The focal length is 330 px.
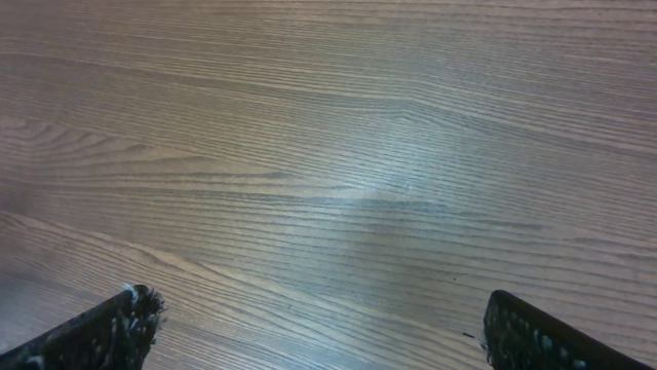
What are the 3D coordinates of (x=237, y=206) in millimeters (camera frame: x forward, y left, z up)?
(379, 100, -26)

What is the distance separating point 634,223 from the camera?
1.006ft

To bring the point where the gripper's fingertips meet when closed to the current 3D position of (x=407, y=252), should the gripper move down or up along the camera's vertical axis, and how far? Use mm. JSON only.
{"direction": "down", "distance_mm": 36}

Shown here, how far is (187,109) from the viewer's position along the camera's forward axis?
0.400 metres

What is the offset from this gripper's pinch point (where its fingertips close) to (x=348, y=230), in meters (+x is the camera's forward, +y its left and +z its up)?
(0.259, -0.024, -0.015)

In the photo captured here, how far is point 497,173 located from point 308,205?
0.196 metres

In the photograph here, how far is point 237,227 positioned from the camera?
1.237ft

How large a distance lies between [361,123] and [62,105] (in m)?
0.395

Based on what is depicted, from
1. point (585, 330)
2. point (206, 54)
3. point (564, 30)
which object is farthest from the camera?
point (206, 54)

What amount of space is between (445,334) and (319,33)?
0.347m

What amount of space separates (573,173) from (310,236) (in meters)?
0.268

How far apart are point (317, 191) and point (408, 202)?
0.096m

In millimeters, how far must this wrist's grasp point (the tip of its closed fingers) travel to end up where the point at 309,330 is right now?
287

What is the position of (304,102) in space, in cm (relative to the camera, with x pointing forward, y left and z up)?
(37.4, 2.4, 9.1)

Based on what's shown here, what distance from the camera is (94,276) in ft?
1.333

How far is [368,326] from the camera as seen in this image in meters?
0.343

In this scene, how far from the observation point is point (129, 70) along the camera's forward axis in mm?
419

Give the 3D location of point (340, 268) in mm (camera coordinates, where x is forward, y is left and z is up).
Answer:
(353, -15, -90)

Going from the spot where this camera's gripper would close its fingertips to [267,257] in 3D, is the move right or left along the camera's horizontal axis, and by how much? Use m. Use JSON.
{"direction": "left", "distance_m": 0.064}

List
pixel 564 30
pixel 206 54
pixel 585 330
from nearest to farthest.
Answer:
1. pixel 585 330
2. pixel 564 30
3. pixel 206 54

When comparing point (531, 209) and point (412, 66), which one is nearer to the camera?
point (531, 209)

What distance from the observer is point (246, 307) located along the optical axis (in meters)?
0.368

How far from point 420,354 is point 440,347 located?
0.021 meters

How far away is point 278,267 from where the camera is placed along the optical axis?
14.37 inches

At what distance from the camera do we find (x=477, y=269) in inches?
12.92

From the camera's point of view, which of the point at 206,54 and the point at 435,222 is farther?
the point at 206,54
